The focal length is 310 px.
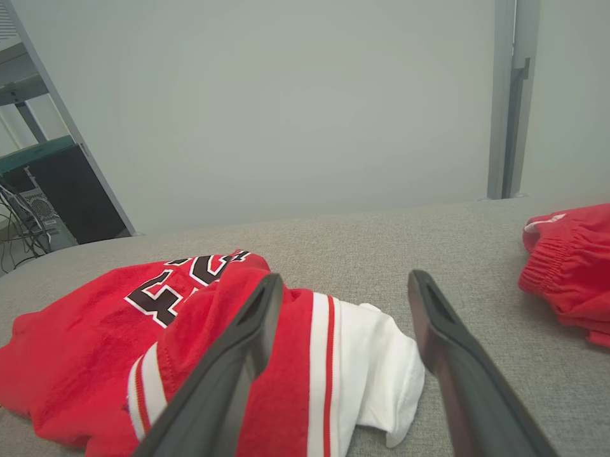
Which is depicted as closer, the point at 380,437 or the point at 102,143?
the point at 380,437

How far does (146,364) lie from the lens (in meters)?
0.15

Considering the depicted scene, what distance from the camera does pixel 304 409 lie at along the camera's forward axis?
15.6 centimetres

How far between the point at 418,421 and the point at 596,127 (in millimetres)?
701

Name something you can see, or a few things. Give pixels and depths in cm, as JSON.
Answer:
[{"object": "garment", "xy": [94, 317], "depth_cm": 28.1}]

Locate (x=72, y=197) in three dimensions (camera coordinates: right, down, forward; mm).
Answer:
(-1006, -133, 1474)

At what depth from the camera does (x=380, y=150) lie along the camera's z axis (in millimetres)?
676

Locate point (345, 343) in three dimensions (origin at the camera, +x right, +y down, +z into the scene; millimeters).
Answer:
(23, 66, 173)

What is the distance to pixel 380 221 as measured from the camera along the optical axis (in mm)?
401

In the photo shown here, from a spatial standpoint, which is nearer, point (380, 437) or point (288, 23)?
point (380, 437)

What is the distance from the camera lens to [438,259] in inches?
11.27

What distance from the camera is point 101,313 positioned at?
10.87 inches

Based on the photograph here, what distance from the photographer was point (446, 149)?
2.103 feet

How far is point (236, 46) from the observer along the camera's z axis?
2.144 ft

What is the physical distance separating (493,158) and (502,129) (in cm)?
5.8

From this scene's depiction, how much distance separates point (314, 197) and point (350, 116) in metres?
0.20

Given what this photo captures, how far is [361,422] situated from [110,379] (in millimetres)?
187

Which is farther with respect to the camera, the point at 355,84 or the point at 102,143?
the point at 102,143
